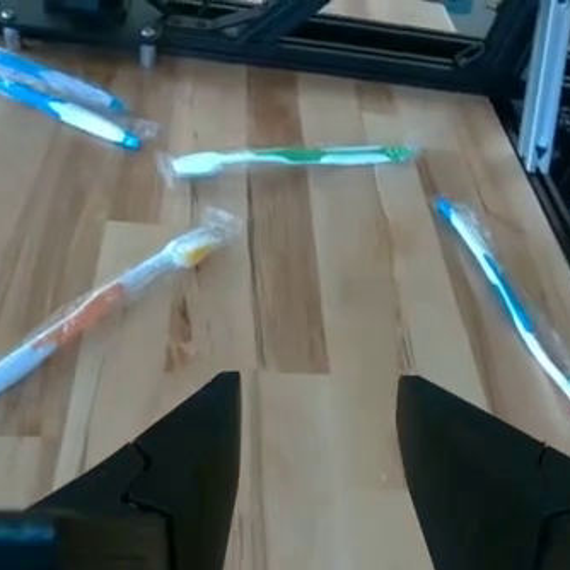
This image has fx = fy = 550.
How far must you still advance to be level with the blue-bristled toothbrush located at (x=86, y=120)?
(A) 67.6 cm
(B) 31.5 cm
B
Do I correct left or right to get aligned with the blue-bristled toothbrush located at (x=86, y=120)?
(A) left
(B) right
A
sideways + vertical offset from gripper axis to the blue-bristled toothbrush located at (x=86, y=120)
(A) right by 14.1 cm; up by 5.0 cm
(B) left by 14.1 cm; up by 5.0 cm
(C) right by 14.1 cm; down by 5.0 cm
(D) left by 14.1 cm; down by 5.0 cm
B
